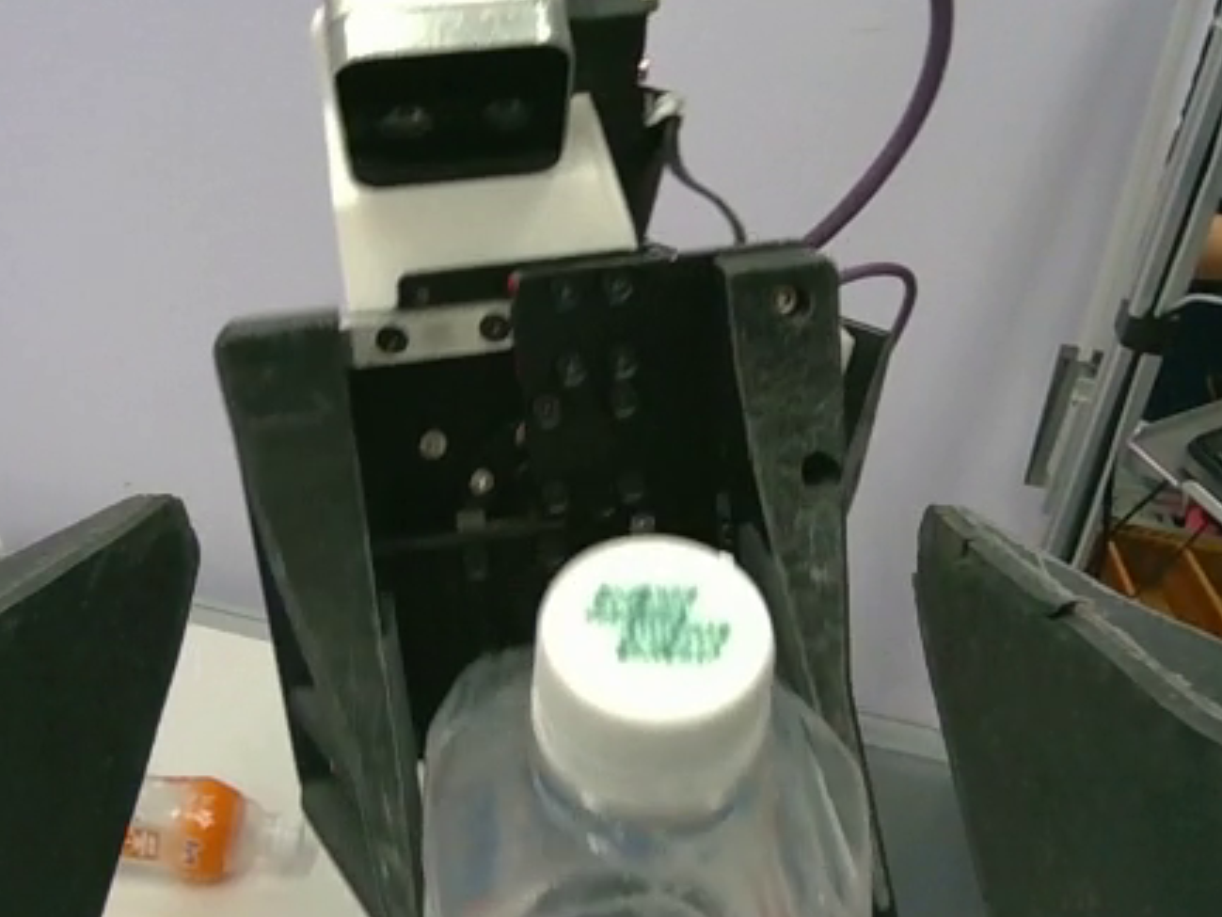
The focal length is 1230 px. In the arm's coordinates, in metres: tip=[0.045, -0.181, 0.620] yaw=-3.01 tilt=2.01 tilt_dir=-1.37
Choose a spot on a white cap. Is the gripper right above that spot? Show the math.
White cap: at (653, 644)
Where the gripper would land: (537, 600)
Offset right in the image ≈ 0.015 m
Offset up in the image ≈ -0.008 m
Image right, in the arm's axes = (cos(yaw), sin(yaw)) = (cos(-3.01), sin(-3.01)) = (-0.991, -0.131)
Image up, in the arm's axes = (-sin(yaw), cos(yaw)) = (0.131, -0.991)
Move = offset right × image right + offset up × image up = 0.015 × (-0.991, -0.131) + (-0.008) × (0.131, -0.991) = (-0.016, 0.006) m
New position = tip + move = (0.045, -0.181) + (-0.016, 0.006) = (0.029, -0.175) m
Length of the move = √((-0.016)² + 0.006²) = 0.017 m
Lined up (within 0.02 m)? 0.017 < 0.02, so yes
